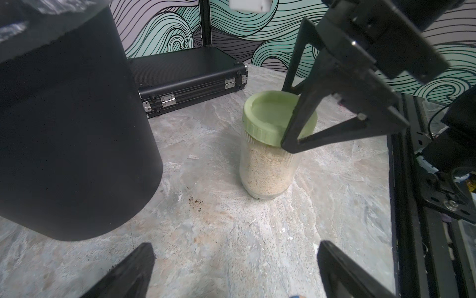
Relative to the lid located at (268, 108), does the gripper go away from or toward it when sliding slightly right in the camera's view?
Toward
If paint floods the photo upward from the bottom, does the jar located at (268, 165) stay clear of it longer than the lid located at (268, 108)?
No
